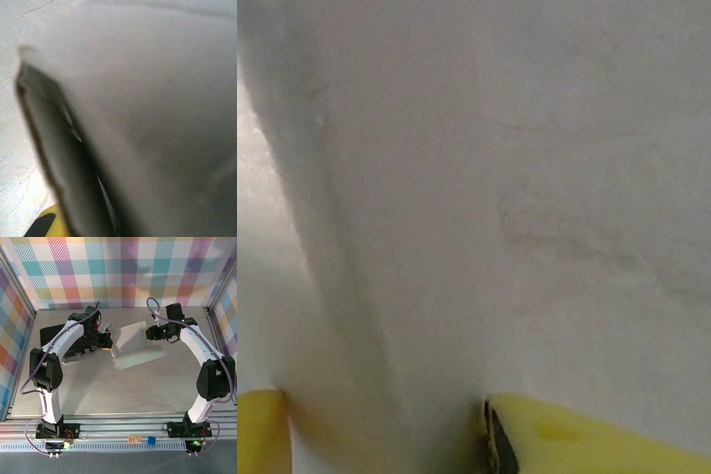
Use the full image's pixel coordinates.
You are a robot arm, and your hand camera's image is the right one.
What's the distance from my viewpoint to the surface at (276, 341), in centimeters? 8.2 centimeters
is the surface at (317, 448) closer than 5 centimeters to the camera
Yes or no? no
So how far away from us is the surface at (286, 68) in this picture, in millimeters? 59 millimeters
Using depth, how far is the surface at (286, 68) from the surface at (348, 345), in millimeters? 31 millimeters
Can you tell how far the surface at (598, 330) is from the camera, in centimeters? 25.9 centimeters
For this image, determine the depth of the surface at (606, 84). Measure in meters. 0.262 meters
